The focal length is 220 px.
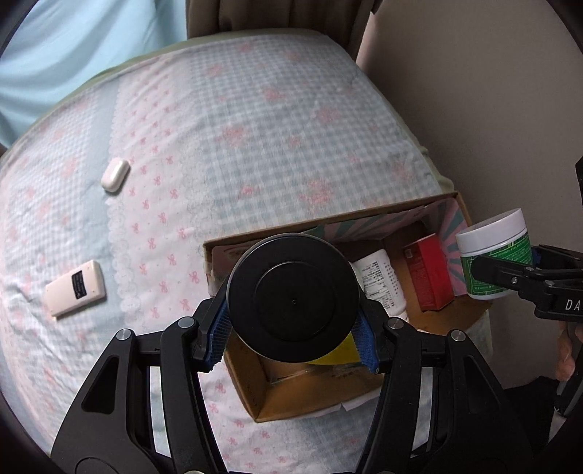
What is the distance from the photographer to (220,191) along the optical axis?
300 millimetres

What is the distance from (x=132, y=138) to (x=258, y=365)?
0.411 metres

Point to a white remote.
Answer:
(74, 288)

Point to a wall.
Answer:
(491,109)

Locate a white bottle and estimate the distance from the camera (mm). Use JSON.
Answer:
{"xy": [379, 281], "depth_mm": 246}

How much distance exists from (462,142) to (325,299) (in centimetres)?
60.1

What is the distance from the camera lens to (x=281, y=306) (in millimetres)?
74

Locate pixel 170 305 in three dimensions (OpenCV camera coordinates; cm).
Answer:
(-15.7, 10.7, 24.8)

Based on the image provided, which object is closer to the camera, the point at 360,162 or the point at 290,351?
the point at 290,351

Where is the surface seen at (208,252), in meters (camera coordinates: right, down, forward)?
(-0.072, 0.025, 0.185)

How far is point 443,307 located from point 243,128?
41.2cm

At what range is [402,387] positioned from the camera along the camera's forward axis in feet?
0.143

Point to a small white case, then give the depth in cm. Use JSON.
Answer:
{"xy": [115, 174], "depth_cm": 27.1}

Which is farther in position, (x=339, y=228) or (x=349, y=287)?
(x=339, y=228)

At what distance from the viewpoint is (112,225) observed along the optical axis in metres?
0.264

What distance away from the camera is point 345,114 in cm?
37.8

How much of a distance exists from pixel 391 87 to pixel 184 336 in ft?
2.617

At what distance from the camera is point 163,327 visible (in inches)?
9.32

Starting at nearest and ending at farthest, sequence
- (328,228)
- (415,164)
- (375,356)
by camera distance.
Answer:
1. (375,356)
2. (328,228)
3. (415,164)

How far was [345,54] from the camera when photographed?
1.473ft

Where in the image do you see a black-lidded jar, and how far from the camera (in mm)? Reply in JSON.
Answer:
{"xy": [292, 296], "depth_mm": 76}

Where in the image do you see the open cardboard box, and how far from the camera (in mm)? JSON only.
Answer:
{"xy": [317, 407], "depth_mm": 149}

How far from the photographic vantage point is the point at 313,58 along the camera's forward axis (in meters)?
0.430
